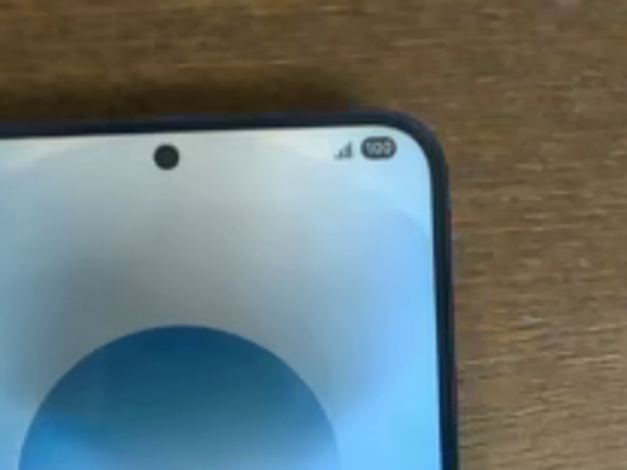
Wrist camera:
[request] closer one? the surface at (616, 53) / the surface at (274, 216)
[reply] the surface at (274, 216)
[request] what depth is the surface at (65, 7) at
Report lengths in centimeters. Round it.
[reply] 14 cm
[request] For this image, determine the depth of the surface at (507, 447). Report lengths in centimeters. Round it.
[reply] 15 cm
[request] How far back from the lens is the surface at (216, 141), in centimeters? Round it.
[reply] 13 cm
